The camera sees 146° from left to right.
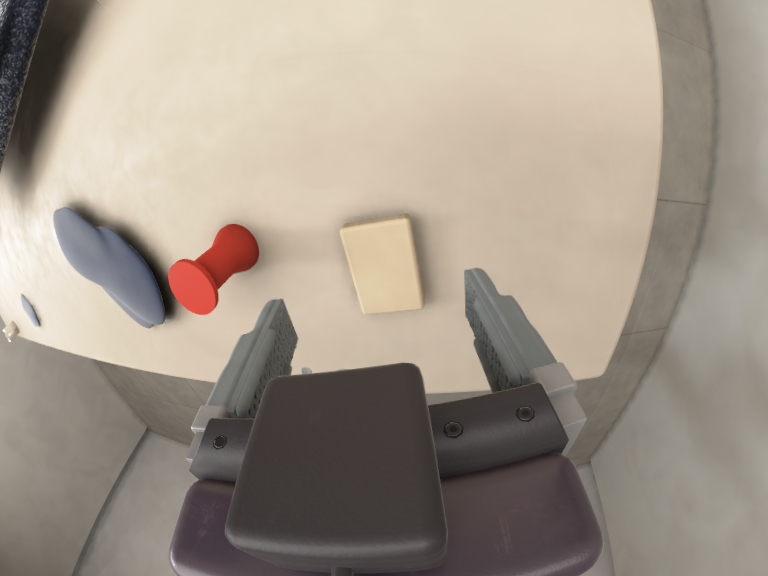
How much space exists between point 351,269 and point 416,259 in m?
0.057

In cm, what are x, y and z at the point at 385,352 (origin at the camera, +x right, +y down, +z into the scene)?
(0.2, 7.3, 33.5)

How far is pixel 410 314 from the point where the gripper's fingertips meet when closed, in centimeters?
15.0

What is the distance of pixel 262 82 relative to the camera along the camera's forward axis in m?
0.197

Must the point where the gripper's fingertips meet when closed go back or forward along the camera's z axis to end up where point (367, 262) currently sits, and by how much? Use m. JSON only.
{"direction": "forward", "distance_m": 0.099}

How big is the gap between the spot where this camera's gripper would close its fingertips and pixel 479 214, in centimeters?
13.8

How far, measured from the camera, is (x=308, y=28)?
170 millimetres

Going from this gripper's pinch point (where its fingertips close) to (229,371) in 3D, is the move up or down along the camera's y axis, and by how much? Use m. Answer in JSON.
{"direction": "down", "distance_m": 0.023}

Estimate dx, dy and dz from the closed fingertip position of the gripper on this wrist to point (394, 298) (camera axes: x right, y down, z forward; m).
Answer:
(0.014, 0.000, 0.115)

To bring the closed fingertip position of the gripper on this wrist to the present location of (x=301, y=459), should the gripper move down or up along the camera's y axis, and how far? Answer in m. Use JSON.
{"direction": "down", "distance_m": 0.016}

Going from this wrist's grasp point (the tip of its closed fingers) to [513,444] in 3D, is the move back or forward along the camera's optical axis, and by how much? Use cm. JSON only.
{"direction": "back", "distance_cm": 10.2}

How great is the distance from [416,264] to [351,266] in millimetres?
56

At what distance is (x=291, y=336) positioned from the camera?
0.157m

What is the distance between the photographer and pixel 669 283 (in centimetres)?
99.4

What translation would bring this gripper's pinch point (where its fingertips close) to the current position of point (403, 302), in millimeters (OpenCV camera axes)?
(22, 3, 117)

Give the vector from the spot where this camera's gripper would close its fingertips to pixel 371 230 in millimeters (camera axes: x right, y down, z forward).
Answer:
(-6, -56, 83)

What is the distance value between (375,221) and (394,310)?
86mm

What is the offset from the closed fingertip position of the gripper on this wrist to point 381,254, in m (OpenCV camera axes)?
(0.002, -0.038, 0.094)

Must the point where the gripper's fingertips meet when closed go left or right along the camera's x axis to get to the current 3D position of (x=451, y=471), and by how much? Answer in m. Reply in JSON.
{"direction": "right", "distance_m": 0.018}

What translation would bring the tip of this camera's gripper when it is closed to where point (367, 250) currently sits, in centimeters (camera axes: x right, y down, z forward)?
(-0.9, -4.1, 9.3)
